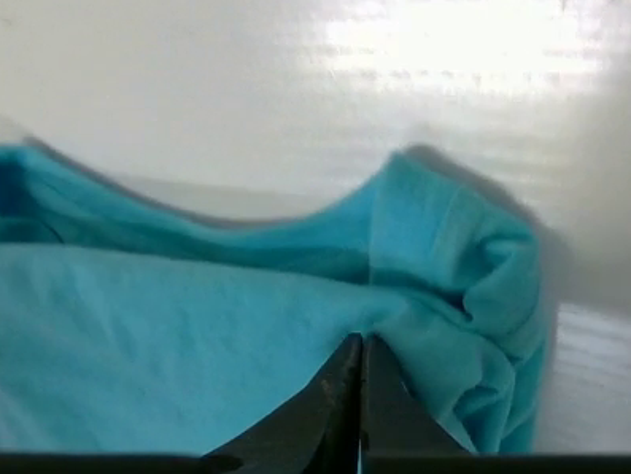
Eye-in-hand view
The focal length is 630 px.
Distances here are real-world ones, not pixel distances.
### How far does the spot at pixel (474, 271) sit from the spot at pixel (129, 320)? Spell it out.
ten centimetres

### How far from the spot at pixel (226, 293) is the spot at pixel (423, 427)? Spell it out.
nine centimetres

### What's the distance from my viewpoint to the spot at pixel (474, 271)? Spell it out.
fourteen centimetres

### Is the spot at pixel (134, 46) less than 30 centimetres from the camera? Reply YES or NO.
YES

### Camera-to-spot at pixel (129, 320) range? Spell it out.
nineteen centimetres

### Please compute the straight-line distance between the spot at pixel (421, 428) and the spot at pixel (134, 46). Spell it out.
fifteen centimetres

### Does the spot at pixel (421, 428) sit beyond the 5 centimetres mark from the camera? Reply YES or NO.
YES

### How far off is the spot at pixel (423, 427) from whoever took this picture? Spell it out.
nine centimetres

